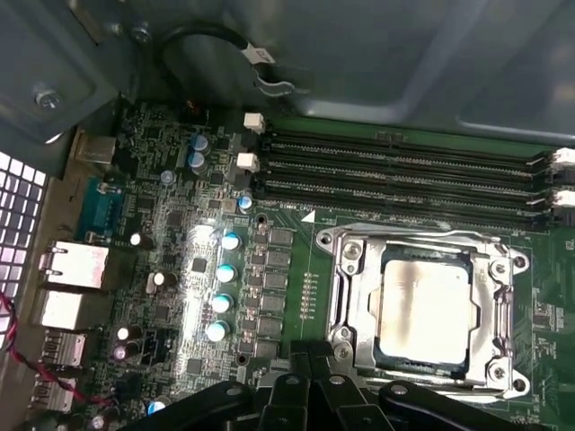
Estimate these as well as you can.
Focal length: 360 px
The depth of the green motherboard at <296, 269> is 17 cm.
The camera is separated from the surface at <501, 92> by 15 cm.
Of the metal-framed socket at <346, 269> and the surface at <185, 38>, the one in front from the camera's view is the surface at <185, 38>.
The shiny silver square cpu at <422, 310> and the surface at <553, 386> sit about 7 cm from each other.
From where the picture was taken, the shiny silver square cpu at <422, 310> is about 16 cm away.
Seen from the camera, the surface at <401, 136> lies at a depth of 18 cm.
